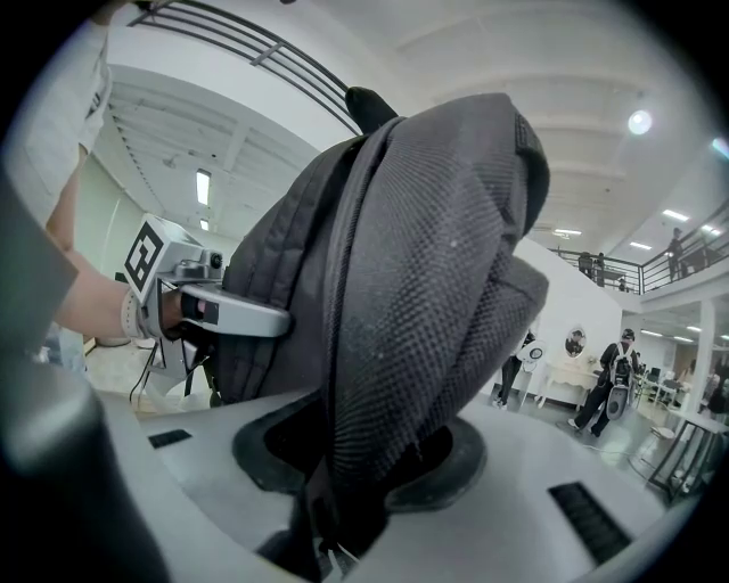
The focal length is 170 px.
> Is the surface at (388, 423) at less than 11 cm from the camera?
Yes
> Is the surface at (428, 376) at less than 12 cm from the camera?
Yes
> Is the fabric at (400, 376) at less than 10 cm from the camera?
Yes
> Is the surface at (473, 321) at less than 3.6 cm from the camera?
No
